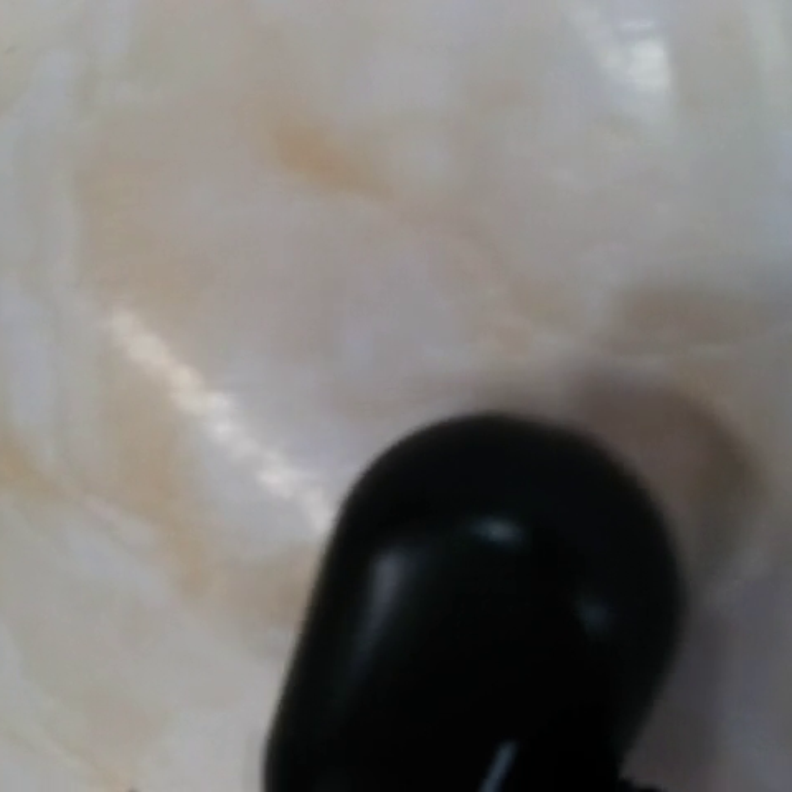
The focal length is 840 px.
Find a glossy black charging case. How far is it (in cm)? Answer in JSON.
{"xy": [489, 612], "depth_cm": 8.1}
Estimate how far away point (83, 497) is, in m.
0.126
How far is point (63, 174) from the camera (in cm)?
11.9
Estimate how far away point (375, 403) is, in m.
0.105
